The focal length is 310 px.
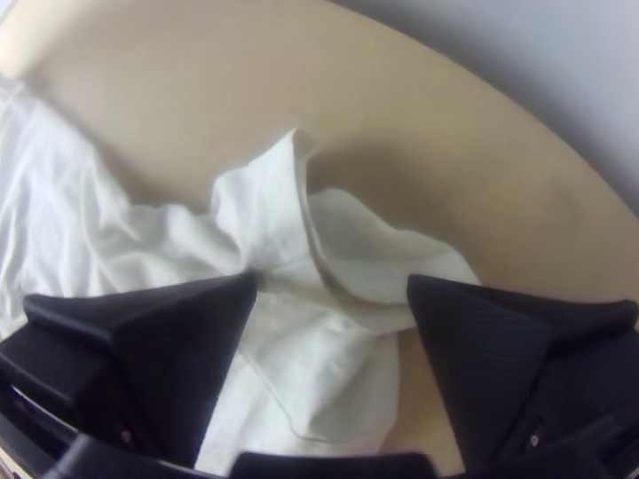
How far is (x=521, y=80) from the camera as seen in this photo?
0.21m

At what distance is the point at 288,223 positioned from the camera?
0.374 feet

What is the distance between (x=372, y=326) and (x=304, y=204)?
5.6 cm

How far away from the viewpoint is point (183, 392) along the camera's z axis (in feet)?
0.23

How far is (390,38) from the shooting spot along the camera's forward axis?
159 millimetres

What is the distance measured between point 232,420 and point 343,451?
5.6 centimetres

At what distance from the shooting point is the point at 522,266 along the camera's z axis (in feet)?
0.48

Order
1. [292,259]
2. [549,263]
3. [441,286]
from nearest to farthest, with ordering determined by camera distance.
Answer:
[441,286]
[292,259]
[549,263]

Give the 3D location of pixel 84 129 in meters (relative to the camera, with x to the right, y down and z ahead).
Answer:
(-0.174, -0.074, 0.163)

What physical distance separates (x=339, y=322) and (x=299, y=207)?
0.158 ft

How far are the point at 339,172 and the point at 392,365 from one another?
0.10 metres

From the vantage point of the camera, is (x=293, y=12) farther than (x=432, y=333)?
Yes

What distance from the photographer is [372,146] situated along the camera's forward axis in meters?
0.15

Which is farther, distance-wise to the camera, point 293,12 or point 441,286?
point 293,12

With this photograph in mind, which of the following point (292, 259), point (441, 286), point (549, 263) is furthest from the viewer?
point (549, 263)

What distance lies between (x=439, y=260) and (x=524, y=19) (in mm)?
218

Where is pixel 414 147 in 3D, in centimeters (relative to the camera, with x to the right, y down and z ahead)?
(5.2, -4.9, 15.4)

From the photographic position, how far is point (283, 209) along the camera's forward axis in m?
0.12

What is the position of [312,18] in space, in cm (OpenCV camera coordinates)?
(-0.6, -14.4, 16.2)

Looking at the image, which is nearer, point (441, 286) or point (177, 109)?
point (441, 286)

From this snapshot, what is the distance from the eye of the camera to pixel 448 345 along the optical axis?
85 mm

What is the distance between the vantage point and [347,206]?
133mm

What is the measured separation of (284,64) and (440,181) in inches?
4.49
